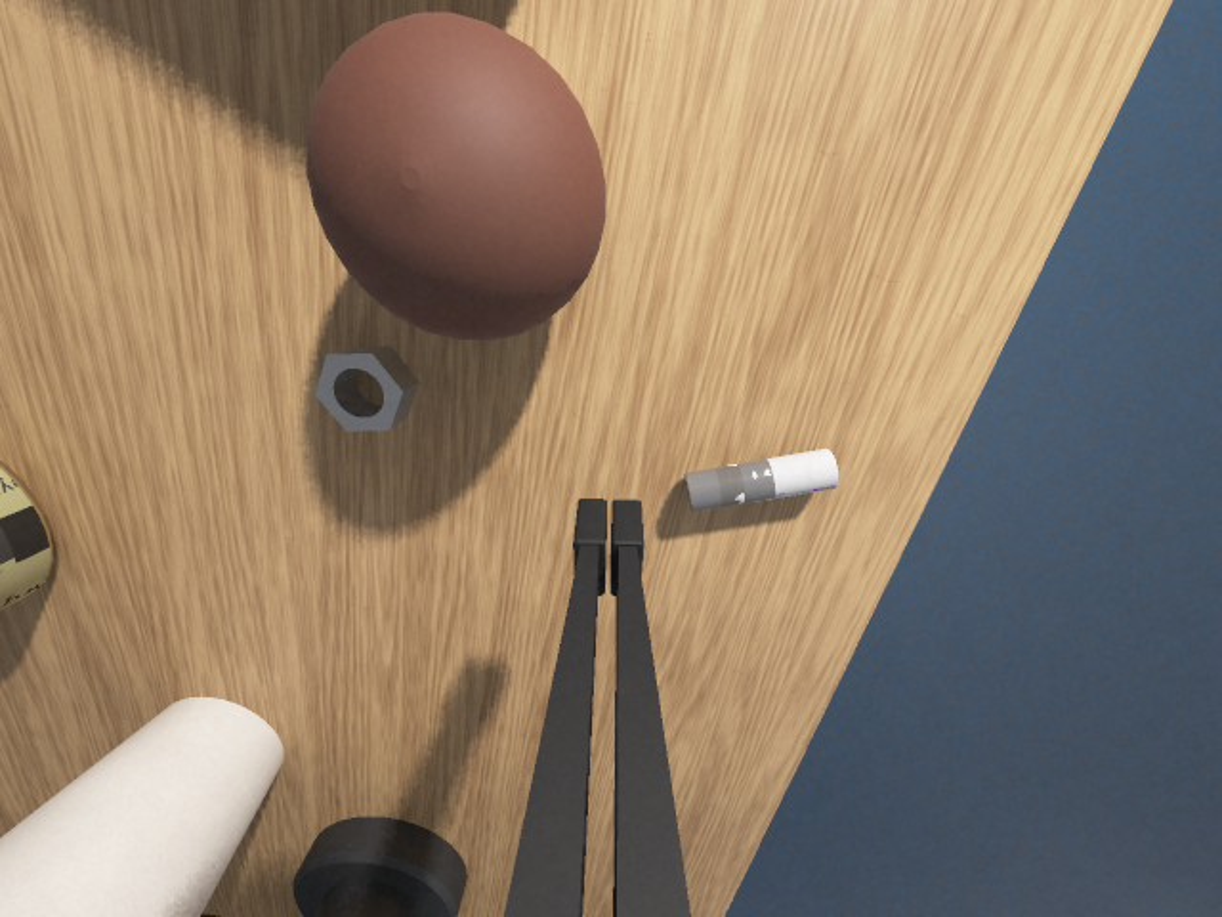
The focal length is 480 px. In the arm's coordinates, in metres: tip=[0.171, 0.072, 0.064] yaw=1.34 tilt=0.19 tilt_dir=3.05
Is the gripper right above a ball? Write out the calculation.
Ball: pixel (455, 176)
Spot straight below the gripper: (616, 434)
Gap right in the picture ≈ -0.029 m
Gap up in the picture ≈ 0.071 m
Picture right, in the arm's axes = (cos(yaw), sin(yaw)) = (cos(1.34), sin(1.34)) = (0.229, 0.973)
Picture up, in the arm's axes = (-sin(yaw), cos(yaw)) = (-0.973, 0.229)
Move = gap right · picture right + gap up · picture up = -0.029 · (0.229, 0.973) + 0.071 · (-0.973, 0.229) = (-0.076, -0.012) m
New position = tip + move = (0.171, 0.072) + (-0.076, -0.012) = (0.095, 0.060) m
Length of the move = √((-0.076)² + (-0.012)²) = 0.077 m
Lined up (within 0.02 m)? 0.077 ≥ 0.02, so no
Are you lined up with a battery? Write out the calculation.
Battery: pixel (762, 480)
Spot straight below the gripper: (616, 434)
Gap right in the picture ≈ 0.051 m
Gap up in the picture ≈ -0.010 m
Picture right, in the arm's axes = (cos(yaw), sin(yaw)) = (cos(1.34), sin(1.34)) = (0.229, 0.973)
Picture up, in the arm's axes = (-sin(yaw), cos(yaw)) = (-0.973, 0.229)
Move = gap right · picture right + gap up · picture up = 0.051 · (0.229, 0.973) + (-0.010) · (-0.973, 0.229) = (0.021, 0.047) m
New position = tip + move = (0.171, 0.072) + (0.021, 0.047) = (0.192, 0.119) m
Length of the move = √(0.021² + 0.047²) = 0.051 m
Lined up (within 0.02 m)? 0.051 ≥ 0.02, so no
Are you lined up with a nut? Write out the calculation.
Nut: pixel (350, 398)
Spot straight below the gripper: (616, 434)
Gap right in the picture ≈ -0.091 m
Gap up in the picture ≈ 0.012 m
Picture right, in the arm's axes = (cos(yaw), sin(yaw)) = (cos(1.34), sin(1.34)) = (0.229, 0.973)
Picture up, in the arm's axes = (-sin(yaw), cos(yaw)) = (-0.973, 0.229)
Move = gap right · picture right + gap up · picture up = -0.091 · (0.229, 0.973) + 0.012 · (-0.973, 0.229) = (-0.033, -0.086) m
New position = tip + move = (0.171, 0.072) + (-0.033, -0.086) = (0.138, -0.014) m
Length of the move = √((-0.033)² + (-0.086)²) = 0.092 m
Lined up (within 0.02 m)? 0.092 ≥ 0.02, so no
